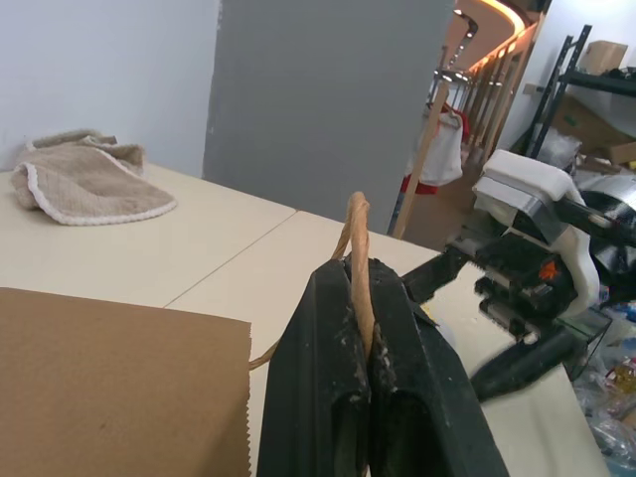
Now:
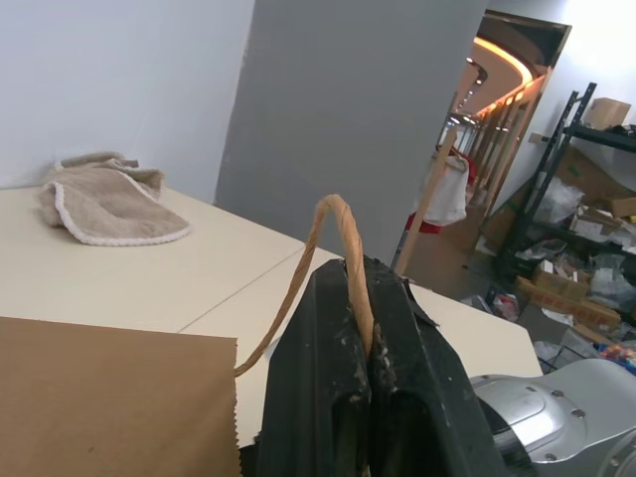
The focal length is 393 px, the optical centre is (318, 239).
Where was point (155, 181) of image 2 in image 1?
[136, 157]
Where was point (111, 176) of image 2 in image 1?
[88, 154]
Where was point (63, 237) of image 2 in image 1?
[39, 219]
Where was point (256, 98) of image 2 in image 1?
[236, 64]
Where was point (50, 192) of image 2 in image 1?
[21, 173]
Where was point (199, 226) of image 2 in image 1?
[185, 199]
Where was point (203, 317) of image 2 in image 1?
[192, 290]
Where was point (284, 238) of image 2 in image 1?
[275, 206]
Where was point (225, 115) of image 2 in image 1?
[204, 84]
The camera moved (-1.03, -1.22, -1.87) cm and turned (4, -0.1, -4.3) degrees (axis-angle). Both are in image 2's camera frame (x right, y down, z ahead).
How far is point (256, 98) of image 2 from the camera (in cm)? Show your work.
In image 1: (236, 64)
Lens distortion: small
With the camera's turn undone = (236, 64) rotated by (-4, 0.1, 4.3) degrees = (251, 91)
Shift in y = 91 - 98 = -7 px, too small to triangulate
Depth by eye: about 91.6 cm
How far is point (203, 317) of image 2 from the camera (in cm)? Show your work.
In image 1: (192, 290)
Lens distortion: small
With the camera's turn undone = (192, 290) rotated by (-4, 0.1, 4.3) degrees = (187, 308)
Shift in x = 187 - 203 = -16 px
Pixels from centre = 187 - 318 = -131 px
Depth = (focal length * move right - pixels from centre * move ahead) / shift = (393 * (-1.03) - (-131) * (-1.87)) / (-16) = (-404.79 - 244.97) / (-16) = -649.76 / (-16) = 40.6 cm
